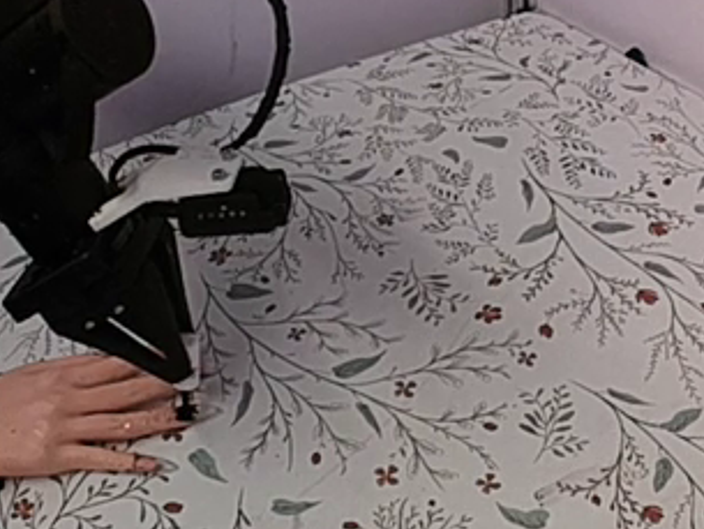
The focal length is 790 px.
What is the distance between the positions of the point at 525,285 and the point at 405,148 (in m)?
0.196

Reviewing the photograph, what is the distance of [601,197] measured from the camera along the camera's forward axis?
57.3 centimetres

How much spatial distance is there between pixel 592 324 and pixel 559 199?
0.133m

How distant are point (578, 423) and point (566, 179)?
0.241m

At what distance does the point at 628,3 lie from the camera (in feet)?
2.454

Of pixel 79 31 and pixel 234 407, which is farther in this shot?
pixel 234 407

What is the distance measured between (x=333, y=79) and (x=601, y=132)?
0.915 feet

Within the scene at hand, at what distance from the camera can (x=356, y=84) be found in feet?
2.504

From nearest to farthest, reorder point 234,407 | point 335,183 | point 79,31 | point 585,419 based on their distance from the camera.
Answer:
point 79,31 < point 585,419 < point 234,407 < point 335,183

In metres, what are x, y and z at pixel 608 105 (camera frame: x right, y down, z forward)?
(0.231, -0.145, 0.678)

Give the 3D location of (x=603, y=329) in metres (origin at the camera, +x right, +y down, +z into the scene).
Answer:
(0.156, 0.040, 0.471)

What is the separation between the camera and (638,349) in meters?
0.453

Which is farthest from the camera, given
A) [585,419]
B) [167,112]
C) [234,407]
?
[167,112]

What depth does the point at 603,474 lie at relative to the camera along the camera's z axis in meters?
0.391

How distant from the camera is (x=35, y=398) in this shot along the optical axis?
445 mm

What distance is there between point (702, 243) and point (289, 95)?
423 millimetres

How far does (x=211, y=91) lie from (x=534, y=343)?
489 mm

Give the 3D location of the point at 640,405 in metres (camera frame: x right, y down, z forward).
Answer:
(0.163, 0.080, 0.422)

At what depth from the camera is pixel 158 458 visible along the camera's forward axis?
0.442 meters

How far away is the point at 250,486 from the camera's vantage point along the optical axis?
1.375 ft

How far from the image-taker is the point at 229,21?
30.96 inches

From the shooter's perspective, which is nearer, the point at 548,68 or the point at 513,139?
the point at 513,139

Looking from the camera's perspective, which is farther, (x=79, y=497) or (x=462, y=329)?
(x=462, y=329)
